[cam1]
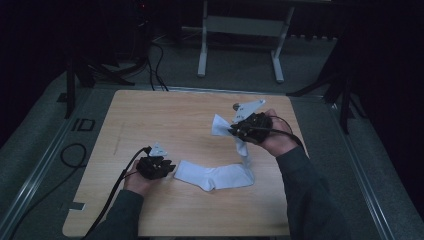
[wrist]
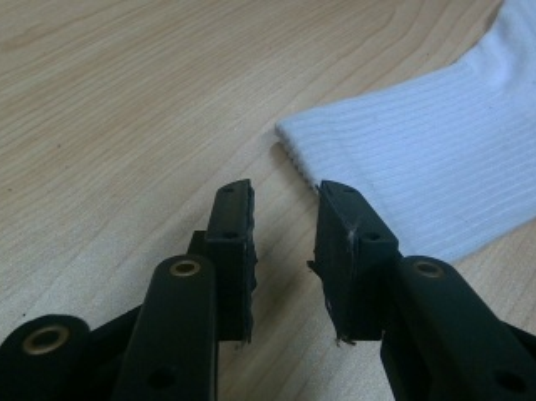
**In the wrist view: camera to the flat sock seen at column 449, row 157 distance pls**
Somewhere near 0.142 m.

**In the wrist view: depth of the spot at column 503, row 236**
0.134 m, roughly.

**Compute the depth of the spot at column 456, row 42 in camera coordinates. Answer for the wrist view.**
Roughly 0.173 m.

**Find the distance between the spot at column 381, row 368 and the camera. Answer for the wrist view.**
0.111 m or so.

